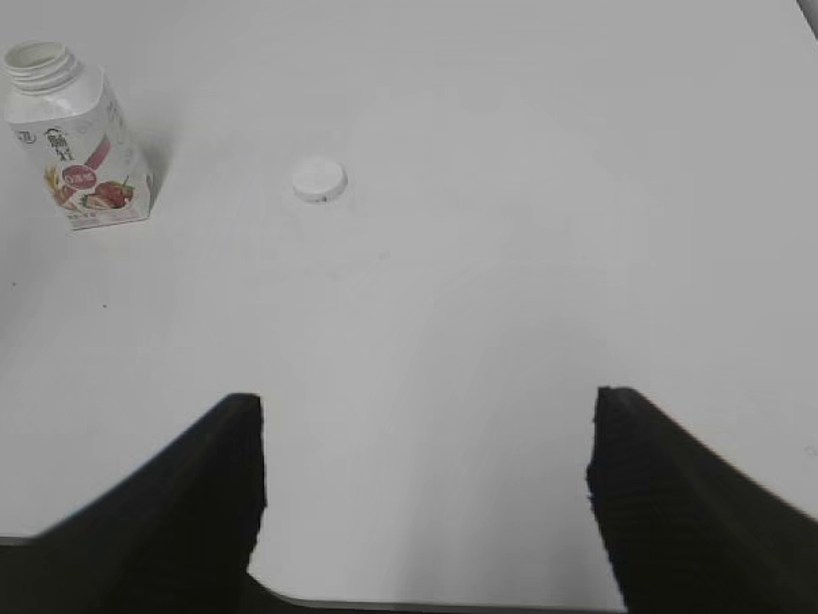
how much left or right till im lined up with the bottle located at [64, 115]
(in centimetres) 19.7 centimetres to the left
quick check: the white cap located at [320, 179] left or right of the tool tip left
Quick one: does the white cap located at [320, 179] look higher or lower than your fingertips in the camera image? higher
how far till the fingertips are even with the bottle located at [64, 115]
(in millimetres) about 285 millimetres
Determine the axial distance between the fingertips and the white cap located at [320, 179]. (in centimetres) about 35.9 centimetres
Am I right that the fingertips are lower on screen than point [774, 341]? yes
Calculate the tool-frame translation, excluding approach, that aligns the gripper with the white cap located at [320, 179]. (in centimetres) 7.0 centimetres to the left, 4.2 centimetres down
